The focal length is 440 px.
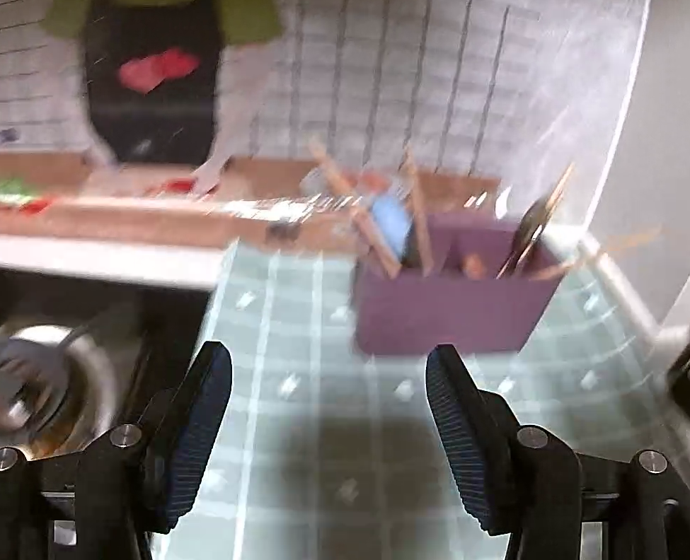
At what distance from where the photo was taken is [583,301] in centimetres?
46.7

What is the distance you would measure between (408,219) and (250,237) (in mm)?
198

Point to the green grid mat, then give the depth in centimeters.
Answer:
(325,502), 28.7 centimeters

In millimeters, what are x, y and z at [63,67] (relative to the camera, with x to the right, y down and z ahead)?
(-309, -226, 362)

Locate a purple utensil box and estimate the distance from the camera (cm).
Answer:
(449, 307), 36.6 cm

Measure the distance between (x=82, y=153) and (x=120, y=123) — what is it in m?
0.068

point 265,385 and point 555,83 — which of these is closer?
point 265,385

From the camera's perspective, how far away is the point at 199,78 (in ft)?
1.277

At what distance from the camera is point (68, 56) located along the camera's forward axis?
1.164 ft

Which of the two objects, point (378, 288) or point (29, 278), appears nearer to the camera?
point (378, 288)

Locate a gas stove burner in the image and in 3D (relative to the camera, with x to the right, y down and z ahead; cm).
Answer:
(21, 396), at (-25.1, 9.9, 26.5)

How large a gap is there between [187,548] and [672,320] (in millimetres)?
487

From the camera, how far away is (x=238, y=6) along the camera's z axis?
13.61 inches

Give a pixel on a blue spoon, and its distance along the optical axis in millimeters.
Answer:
(391, 231), 385 millimeters

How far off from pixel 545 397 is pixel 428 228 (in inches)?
7.88

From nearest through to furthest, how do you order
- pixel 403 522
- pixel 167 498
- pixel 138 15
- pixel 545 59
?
pixel 167 498 < pixel 403 522 < pixel 138 15 < pixel 545 59

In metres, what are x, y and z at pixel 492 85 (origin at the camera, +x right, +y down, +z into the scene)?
(0.158, -0.201, 0.406)

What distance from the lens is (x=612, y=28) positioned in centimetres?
35.8

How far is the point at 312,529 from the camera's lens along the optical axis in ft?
0.880

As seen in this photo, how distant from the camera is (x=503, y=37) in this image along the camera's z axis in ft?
1.224

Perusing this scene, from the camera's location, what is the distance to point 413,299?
0.357m
